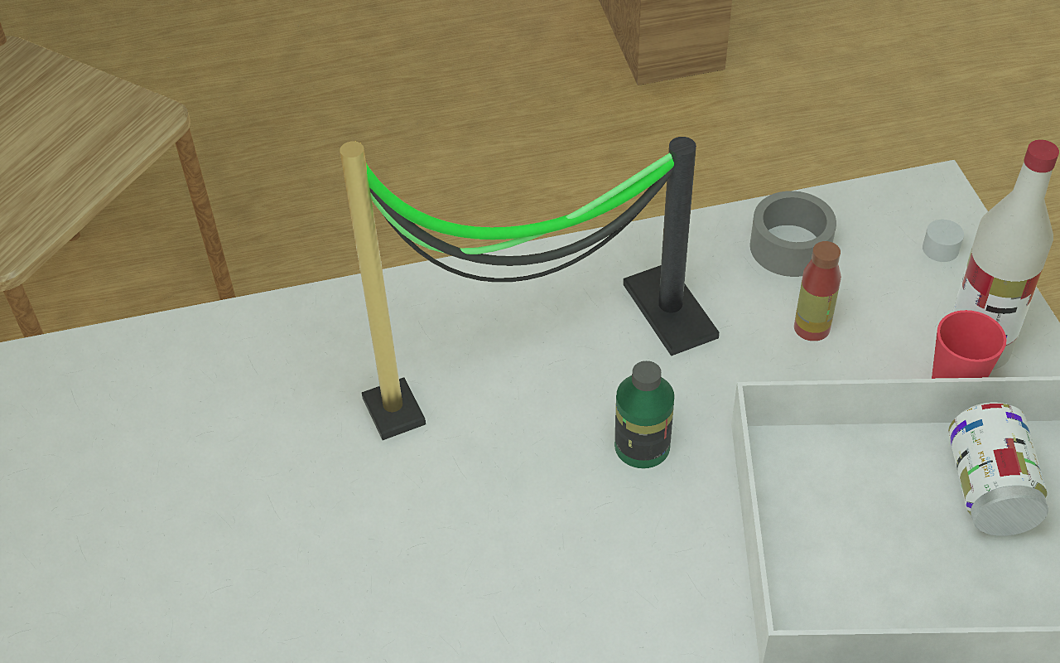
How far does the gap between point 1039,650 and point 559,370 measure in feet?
1.93

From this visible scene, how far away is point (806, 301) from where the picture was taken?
160.1 cm

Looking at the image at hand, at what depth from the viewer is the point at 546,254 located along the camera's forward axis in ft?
4.94

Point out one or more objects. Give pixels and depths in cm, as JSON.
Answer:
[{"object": "bottle", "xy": [1011, 249], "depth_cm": 146.5}]

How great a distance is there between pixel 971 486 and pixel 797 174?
4.609 feet

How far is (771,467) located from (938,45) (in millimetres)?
1768

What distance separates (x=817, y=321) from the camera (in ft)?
5.30

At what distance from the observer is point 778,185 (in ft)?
9.00

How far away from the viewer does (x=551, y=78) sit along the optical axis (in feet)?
9.74

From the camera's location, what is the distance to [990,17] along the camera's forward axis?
3064mm

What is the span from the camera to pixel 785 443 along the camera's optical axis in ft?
5.07

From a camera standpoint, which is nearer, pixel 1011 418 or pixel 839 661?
pixel 839 661

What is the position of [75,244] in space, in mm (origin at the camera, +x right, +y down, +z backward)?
(-860, -164, -2686)

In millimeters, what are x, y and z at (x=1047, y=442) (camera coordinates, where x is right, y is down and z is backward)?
(562, 121, -1538)

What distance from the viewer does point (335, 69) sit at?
9.862 ft

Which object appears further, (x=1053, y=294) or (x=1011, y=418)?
(x=1053, y=294)

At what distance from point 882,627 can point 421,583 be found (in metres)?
0.46

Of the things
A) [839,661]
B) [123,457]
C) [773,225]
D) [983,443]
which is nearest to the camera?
[839,661]
